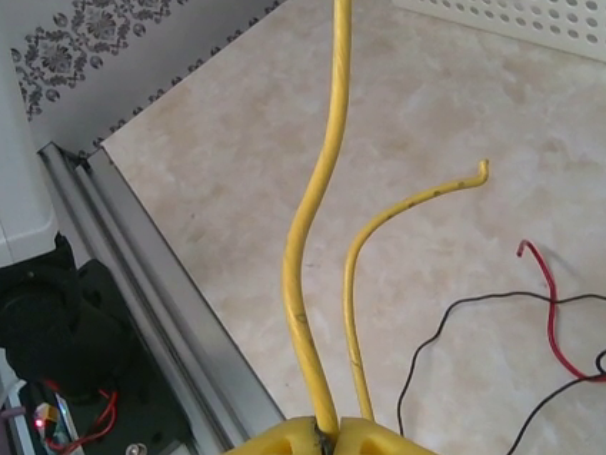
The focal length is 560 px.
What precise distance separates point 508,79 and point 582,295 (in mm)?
198

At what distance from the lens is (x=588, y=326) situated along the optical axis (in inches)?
12.40

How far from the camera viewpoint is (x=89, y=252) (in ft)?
1.70

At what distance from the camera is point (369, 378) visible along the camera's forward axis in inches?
13.71

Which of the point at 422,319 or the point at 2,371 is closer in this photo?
the point at 422,319

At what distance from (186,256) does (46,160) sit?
26.9 centimetres

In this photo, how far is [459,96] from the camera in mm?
452

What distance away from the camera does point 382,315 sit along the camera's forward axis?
370mm

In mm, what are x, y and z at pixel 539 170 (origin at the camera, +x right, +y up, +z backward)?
(165, 39, -385)

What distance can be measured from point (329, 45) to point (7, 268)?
0.37 meters

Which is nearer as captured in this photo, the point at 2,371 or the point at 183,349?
the point at 183,349

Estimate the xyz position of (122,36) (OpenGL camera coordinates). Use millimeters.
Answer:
(-197, 208, -623)

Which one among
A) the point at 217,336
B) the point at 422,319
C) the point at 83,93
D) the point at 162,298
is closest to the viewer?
the point at 422,319

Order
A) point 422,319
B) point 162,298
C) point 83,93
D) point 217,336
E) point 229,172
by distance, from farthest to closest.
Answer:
point 83,93
point 229,172
point 162,298
point 217,336
point 422,319

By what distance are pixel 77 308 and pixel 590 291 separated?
31.4cm

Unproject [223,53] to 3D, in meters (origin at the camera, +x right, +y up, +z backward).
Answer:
(-0.085, 0.188, -0.615)

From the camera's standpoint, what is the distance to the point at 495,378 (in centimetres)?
31.9

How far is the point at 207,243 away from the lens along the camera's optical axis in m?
0.47

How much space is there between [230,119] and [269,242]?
0.16 metres

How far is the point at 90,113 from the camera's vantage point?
2.135 feet

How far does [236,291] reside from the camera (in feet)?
1.40

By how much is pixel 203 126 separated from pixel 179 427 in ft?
0.97

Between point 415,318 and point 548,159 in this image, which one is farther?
point 548,159
